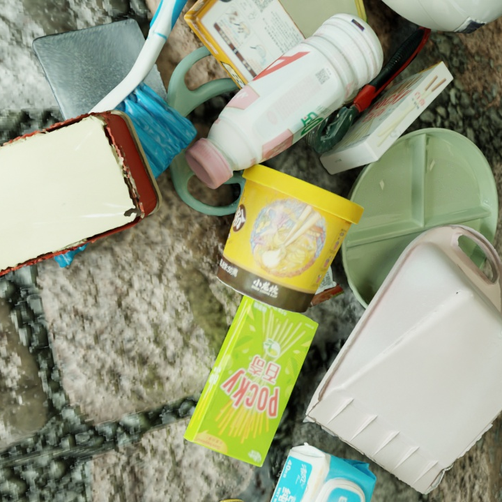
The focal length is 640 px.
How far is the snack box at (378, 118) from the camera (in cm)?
71.0
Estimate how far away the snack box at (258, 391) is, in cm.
63.9
